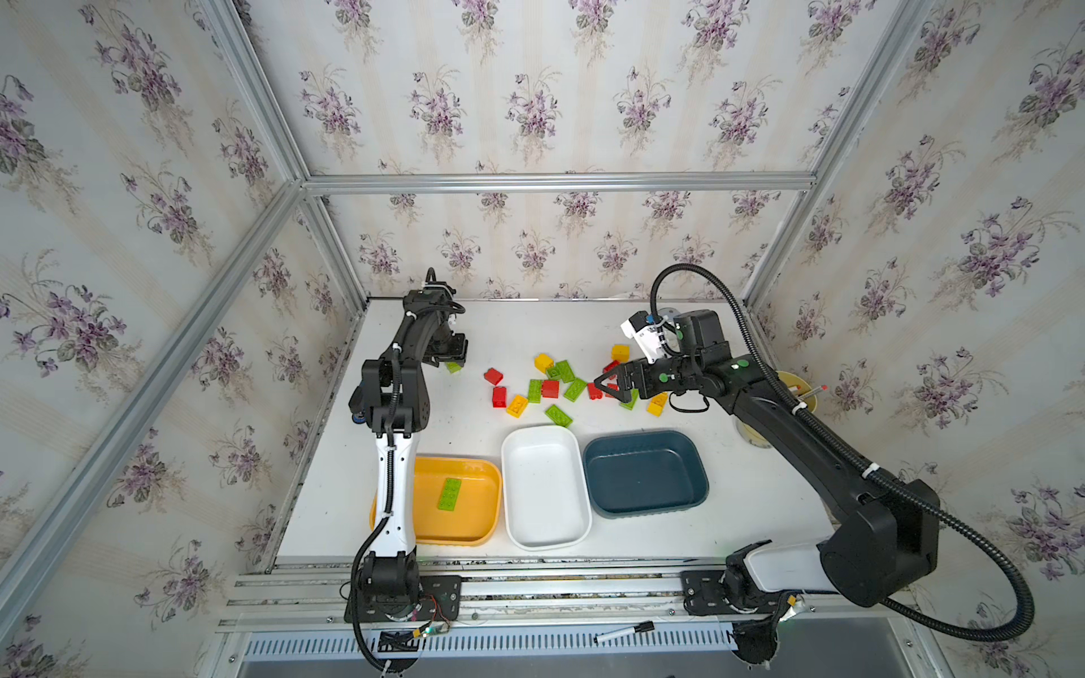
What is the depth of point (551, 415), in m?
0.986
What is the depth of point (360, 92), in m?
0.882
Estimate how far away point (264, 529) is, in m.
0.837
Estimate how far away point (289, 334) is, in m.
0.944
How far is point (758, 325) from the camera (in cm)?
126.4
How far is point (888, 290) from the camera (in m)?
0.823
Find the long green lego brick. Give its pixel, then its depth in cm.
(451, 487), 86.7 cm
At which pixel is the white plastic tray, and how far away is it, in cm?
(547, 502), 85.6 cm
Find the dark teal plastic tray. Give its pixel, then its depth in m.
(637, 473), 0.916 m
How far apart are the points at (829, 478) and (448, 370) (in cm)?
83.2
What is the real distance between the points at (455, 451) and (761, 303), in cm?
99.1
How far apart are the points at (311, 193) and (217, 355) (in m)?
0.433
